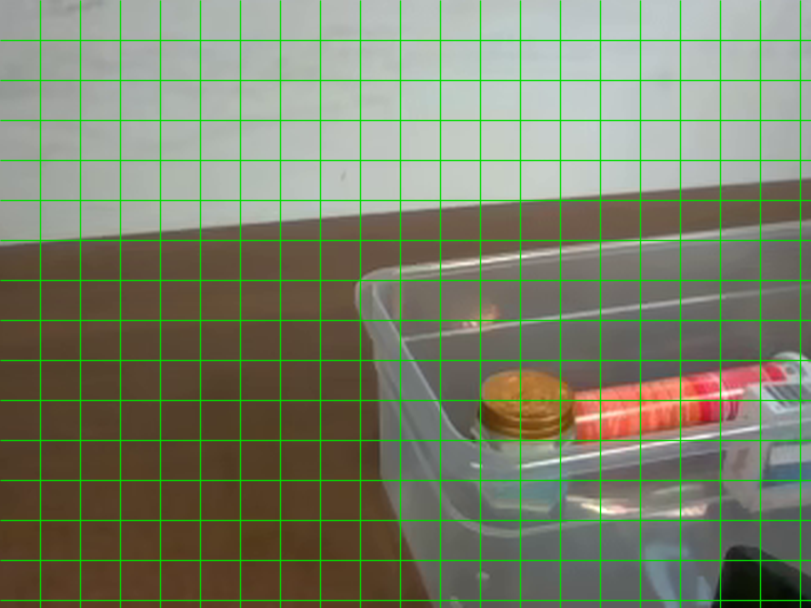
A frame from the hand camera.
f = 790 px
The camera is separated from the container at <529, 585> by 26 centimetres.
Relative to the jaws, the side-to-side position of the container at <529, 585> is 6 centimetres right.
